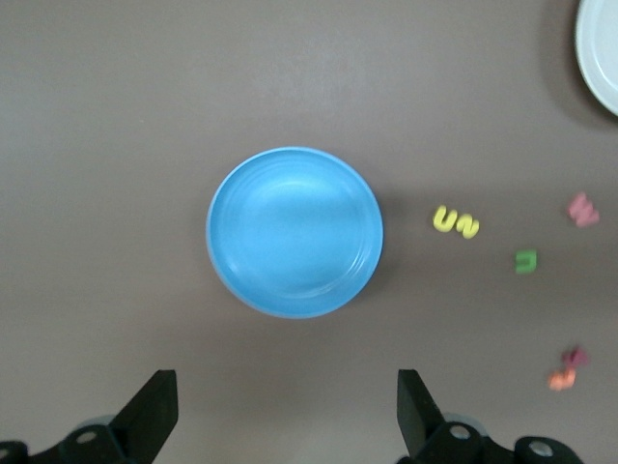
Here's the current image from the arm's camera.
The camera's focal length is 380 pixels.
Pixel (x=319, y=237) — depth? 43.7 cm from the camera.
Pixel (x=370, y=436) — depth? 51.4 cm from the camera.
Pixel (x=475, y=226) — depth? 42.8 cm from the camera.
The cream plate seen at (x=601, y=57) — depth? 36.9 cm from the camera.
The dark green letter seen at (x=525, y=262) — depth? 43.8 cm from the camera.
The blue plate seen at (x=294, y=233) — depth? 43.6 cm from the camera.
